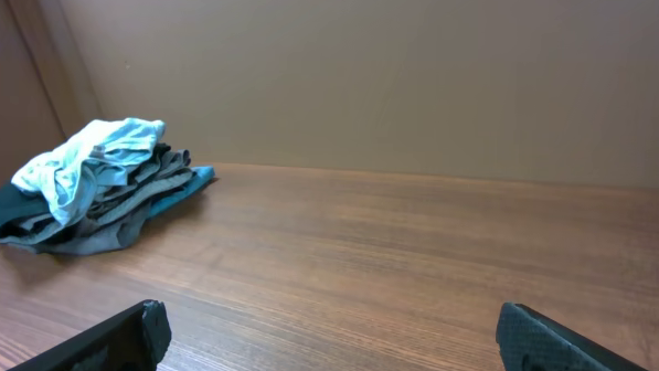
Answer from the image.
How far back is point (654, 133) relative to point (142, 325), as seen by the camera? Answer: Approx. 36.6 centimeters.
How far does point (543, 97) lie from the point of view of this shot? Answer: Approx. 49.0 centimeters.
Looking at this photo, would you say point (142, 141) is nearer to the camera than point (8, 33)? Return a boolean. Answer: True
